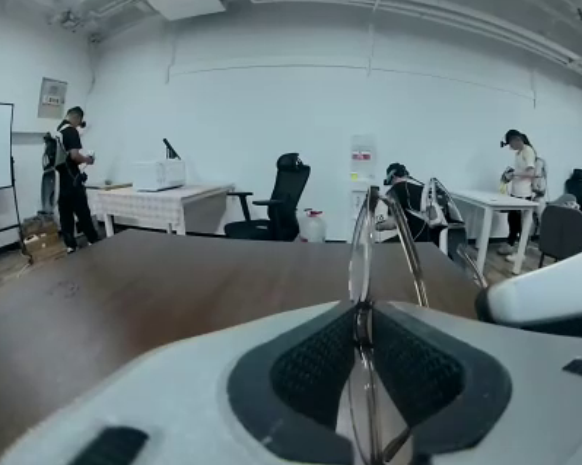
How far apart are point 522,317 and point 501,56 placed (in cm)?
366.9

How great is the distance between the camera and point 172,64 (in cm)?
240.7

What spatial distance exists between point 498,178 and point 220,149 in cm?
345.3

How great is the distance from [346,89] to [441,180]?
60.20 inches

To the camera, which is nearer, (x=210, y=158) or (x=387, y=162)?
(x=387, y=162)

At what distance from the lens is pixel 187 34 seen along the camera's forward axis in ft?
7.409

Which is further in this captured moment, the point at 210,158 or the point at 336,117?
the point at 210,158

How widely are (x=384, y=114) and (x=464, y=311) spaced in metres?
2.330

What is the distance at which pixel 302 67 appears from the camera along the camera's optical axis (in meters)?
2.099

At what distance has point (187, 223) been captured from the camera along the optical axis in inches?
112.45

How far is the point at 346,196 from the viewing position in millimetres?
2366

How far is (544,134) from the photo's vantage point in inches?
59.71

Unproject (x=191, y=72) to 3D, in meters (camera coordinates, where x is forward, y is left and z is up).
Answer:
(2.380, 1.380, 1.907)

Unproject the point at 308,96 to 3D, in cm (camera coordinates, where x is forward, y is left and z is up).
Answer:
(217.2, -12.4, 148.4)

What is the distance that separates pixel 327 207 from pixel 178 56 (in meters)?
2.785

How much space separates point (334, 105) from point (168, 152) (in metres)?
1.957

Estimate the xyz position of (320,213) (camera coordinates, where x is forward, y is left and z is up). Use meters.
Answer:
(2.229, -0.288, 0.188)

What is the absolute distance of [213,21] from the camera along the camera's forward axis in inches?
84.40

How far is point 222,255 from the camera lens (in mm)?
682

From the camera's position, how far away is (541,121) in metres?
1.481

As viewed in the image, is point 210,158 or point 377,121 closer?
point 377,121
